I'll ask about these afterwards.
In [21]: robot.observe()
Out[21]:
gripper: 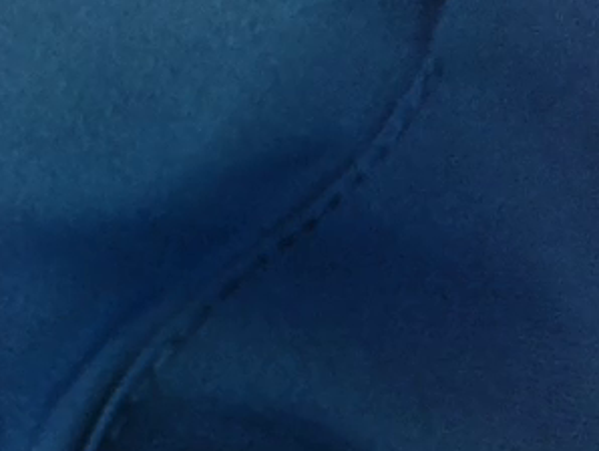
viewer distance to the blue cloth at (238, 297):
7.0 centimeters
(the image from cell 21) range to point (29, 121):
7.7 centimeters
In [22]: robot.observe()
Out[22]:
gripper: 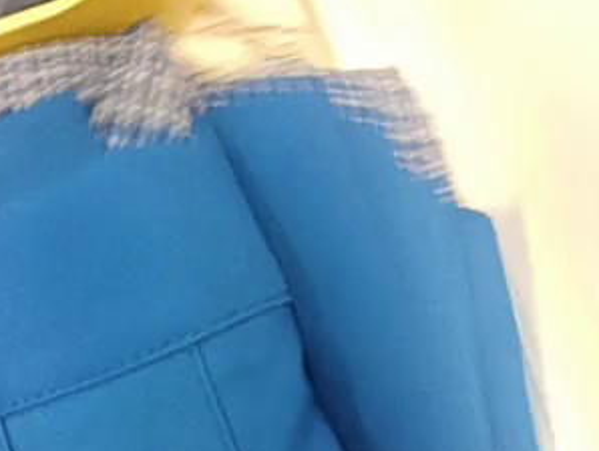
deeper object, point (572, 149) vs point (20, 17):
Point (572, 149)
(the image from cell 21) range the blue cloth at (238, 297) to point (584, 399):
3.7 centimeters
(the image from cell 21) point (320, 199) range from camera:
6.9 centimeters
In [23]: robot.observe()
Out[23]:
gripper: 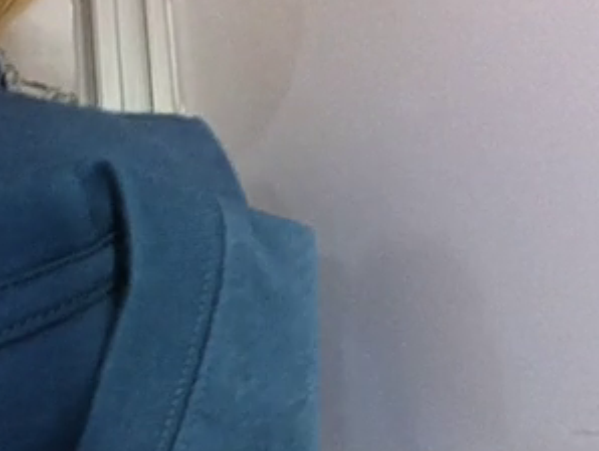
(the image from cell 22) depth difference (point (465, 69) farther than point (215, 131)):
6.8 centimeters
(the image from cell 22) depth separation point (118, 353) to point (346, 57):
8.3 centimeters
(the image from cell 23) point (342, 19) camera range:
21.9 centimeters
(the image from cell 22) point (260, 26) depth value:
24.4 centimeters
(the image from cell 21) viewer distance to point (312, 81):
6.9 centimeters
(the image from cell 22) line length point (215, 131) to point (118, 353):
6.5 centimeters
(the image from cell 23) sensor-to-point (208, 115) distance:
25.9 centimeters
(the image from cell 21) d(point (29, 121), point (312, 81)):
3.4 centimeters
